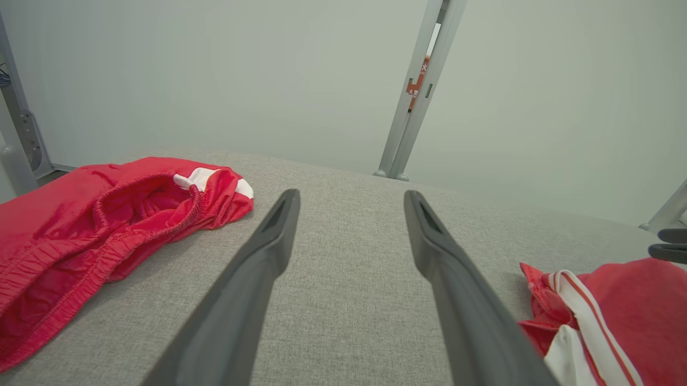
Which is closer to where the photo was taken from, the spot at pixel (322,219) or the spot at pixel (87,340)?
spot at pixel (87,340)
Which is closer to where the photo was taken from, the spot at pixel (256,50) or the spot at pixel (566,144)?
spot at pixel (256,50)
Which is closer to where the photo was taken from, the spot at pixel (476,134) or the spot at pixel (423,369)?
spot at pixel (423,369)
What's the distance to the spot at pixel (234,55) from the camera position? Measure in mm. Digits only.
611
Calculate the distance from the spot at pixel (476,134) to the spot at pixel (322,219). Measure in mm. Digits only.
585
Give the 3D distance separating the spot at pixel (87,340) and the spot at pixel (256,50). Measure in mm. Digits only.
610
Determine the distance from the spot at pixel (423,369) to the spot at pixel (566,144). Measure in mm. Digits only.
819
